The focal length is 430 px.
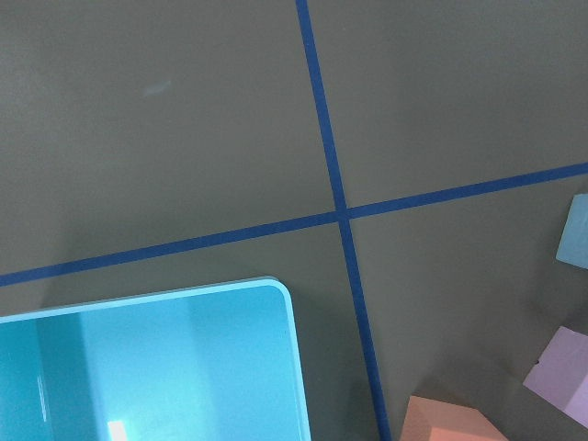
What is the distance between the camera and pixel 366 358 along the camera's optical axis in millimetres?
384

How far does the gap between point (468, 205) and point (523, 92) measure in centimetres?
11.4

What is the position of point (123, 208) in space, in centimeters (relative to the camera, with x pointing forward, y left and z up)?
(38.1, 15.2, 1.3)

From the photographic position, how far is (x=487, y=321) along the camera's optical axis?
15.17 inches

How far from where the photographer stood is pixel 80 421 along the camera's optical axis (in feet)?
1.226

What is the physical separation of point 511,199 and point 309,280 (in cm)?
19.7

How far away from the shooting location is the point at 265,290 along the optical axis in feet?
1.234

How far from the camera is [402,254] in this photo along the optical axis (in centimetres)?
38.4

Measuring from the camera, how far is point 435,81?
0.383 meters

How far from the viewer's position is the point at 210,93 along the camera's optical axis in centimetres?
38.1

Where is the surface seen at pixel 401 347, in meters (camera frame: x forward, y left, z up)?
(0.385, -0.097, -0.113)

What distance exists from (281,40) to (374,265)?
21.8 cm

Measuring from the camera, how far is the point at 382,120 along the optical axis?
383 mm

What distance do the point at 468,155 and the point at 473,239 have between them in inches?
2.97

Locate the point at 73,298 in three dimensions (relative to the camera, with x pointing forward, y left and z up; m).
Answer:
(0.383, 0.198, -0.068)

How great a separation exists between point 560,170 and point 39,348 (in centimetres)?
49.1

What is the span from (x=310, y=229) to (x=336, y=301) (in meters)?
0.070

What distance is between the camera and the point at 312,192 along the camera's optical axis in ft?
1.253
